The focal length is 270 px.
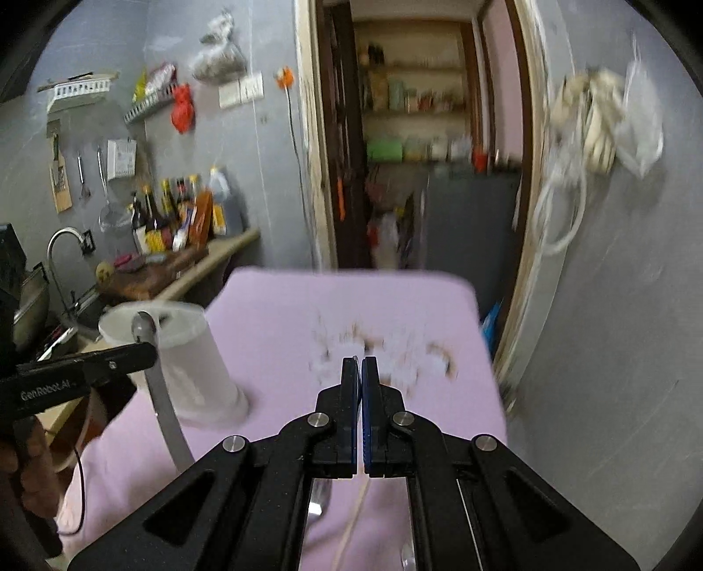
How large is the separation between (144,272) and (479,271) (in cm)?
134.1

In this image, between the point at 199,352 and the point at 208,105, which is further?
the point at 208,105

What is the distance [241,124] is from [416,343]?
844 mm

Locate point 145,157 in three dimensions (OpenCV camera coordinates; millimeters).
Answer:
(-865, -574, 758)

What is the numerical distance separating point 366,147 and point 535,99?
132.7cm

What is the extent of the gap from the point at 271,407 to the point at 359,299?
242mm

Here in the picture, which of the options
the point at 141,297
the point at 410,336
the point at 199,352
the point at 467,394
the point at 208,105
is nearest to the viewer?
the point at 199,352

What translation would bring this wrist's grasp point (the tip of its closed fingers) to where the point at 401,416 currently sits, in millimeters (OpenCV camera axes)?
(14, 2, -49)

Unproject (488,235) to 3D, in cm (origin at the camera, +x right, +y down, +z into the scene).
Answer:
(61.4, -27.6, 110.2)

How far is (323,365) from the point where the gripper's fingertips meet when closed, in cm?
22.3

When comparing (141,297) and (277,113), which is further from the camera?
(277,113)

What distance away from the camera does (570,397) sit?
0.581 meters

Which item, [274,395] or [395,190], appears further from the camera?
[395,190]

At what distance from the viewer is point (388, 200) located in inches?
76.85

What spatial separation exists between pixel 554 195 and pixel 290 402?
86.8 cm

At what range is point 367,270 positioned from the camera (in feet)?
5.853

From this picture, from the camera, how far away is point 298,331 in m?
0.403

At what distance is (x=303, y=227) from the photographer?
87.0 cm

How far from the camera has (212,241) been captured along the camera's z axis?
2.730 feet

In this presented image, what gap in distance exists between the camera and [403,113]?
5.467 feet

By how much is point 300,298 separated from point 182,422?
0.292 meters

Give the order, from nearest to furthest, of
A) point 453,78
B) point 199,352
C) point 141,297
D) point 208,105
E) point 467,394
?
point 199,352 < point 467,394 < point 141,297 < point 208,105 < point 453,78

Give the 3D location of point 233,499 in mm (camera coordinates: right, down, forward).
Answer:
(-30, 51, 49)

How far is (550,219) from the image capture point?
0.657m

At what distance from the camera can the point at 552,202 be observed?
627 mm

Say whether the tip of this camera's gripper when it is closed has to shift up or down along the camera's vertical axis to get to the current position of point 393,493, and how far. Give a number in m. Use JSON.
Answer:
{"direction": "down", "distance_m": 0.134}

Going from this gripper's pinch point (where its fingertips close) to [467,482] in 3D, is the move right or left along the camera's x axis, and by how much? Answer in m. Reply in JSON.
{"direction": "right", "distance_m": 0.032}
